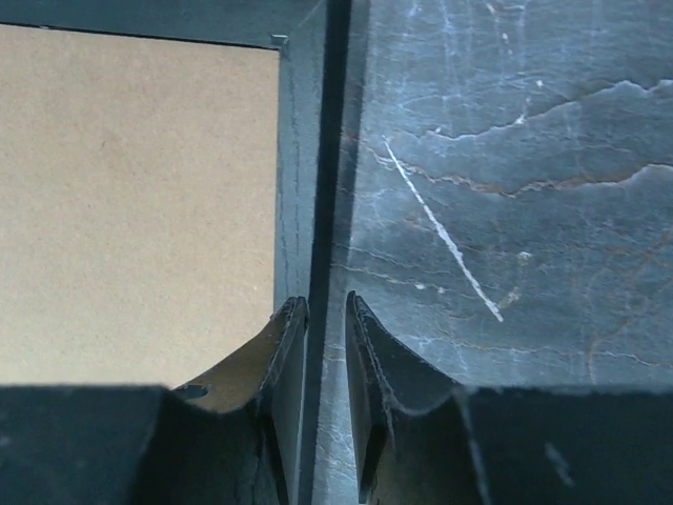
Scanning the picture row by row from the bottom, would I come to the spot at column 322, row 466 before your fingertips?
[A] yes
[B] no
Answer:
A
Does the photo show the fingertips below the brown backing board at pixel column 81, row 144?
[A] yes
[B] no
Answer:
A
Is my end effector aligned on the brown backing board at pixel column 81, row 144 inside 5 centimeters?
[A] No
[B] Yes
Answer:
A
